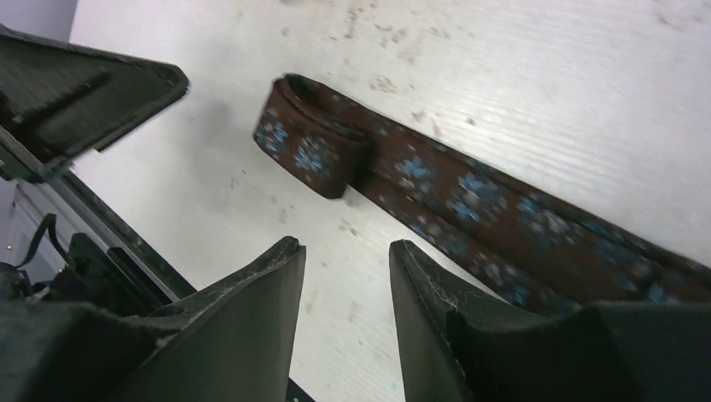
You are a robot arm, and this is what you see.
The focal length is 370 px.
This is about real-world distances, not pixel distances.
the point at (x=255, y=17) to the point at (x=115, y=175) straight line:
25 centimeters
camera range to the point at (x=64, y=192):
46 centimeters
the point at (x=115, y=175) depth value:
41 centimeters
